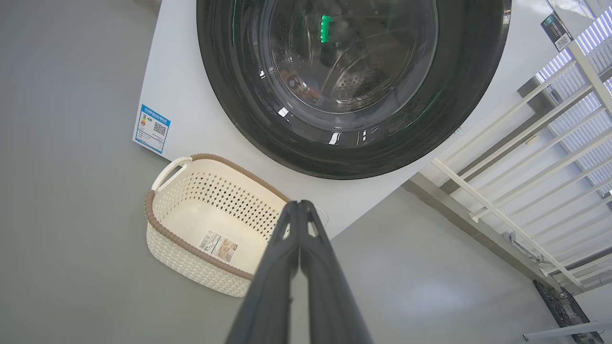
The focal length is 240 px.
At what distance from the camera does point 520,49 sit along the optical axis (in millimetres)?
343

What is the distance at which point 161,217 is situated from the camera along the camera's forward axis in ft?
1.482

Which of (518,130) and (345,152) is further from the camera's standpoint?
(518,130)

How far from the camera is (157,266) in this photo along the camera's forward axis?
41.0 centimetres

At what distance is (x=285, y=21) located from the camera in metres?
0.371

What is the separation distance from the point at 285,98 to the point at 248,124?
0.083 metres

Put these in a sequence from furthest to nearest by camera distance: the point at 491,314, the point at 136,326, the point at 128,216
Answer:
the point at 491,314
the point at 128,216
the point at 136,326

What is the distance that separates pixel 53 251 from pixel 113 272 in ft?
0.297

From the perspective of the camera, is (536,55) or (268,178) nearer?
(536,55)

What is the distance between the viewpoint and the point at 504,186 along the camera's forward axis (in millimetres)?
1410

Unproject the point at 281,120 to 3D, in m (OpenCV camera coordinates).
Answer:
(-0.043, -0.089, 0.430)

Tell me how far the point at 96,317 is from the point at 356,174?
0.467m

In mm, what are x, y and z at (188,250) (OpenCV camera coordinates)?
(-166, 116, 331)

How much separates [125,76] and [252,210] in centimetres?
55.3

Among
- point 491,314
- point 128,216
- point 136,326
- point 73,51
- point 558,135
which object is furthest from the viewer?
point 558,135

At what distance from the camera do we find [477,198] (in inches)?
57.68

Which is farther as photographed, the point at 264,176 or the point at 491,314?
the point at 491,314

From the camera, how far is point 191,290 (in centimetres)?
41.3

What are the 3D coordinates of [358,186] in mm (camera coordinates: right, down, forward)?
(120, 39, 529)

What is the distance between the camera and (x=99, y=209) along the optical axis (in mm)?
416

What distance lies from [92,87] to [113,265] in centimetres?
47.8

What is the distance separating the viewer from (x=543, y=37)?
1.095 ft

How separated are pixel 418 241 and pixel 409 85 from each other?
0.862 metres
